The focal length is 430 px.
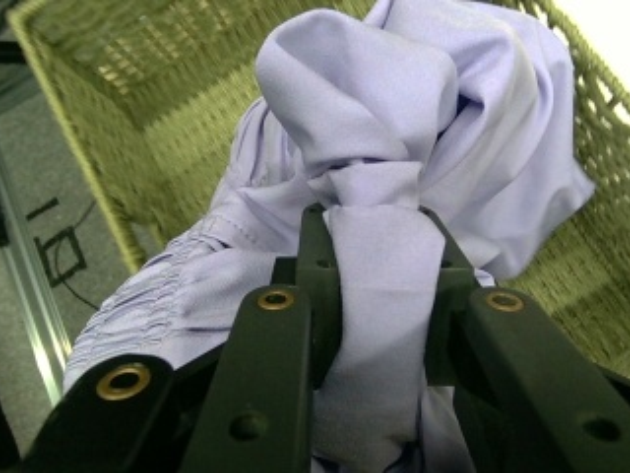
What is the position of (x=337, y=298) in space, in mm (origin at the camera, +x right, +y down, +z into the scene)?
(5, 12, 86)

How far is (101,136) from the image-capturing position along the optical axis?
286mm

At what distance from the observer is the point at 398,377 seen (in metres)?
0.09

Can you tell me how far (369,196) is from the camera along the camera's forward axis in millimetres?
103

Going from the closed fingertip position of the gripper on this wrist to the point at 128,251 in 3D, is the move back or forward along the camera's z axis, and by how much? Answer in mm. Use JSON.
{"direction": "forward", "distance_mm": 137}

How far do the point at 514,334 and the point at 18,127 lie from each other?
51.18 inches

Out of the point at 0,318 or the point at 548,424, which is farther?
the point at 0,318

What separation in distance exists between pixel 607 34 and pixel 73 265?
1.05m

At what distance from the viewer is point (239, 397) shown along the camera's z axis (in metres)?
0.06

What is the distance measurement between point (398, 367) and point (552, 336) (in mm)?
30

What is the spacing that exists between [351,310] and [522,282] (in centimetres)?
25.2

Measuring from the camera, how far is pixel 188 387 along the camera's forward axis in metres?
0.07

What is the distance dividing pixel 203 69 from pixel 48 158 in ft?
2.87

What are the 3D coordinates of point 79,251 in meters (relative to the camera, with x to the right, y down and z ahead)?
(-0.532, 0.033, 0.994)

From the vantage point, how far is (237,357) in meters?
0.06

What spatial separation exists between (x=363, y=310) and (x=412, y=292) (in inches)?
0.41

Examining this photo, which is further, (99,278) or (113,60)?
(99,278)

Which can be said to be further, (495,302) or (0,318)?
(0,318)

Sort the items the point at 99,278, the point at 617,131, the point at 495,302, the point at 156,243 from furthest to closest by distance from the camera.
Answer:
the point at 99,278 > the point at 156,243 > the point at 617,131 > the point at 495,302

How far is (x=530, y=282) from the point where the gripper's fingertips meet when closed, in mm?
230

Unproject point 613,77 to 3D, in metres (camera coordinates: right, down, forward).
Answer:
(0.148, -0.079, 0.203)

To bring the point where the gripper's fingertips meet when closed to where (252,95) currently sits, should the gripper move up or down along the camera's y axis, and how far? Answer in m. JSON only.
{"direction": "up", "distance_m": 0.118}

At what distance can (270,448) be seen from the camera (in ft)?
0.16

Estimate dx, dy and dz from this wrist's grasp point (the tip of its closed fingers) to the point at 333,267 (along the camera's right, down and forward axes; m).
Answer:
(-0.012, 0.004, -0.024)

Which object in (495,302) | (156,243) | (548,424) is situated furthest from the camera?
(156,243)

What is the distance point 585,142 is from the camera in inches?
9.38

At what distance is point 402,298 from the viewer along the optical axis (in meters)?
0.08
